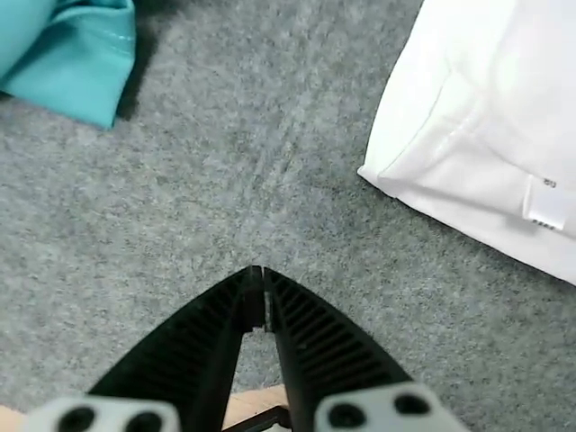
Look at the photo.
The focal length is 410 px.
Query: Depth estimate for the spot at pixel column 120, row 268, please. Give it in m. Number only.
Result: 0.18
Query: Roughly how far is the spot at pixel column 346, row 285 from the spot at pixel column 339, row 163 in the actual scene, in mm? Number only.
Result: 57
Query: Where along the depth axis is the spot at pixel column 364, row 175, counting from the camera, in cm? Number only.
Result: 16
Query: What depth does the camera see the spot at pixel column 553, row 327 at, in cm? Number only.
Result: 19
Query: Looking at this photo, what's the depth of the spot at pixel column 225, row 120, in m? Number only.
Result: 0.16
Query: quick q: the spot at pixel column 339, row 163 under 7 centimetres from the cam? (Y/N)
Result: N
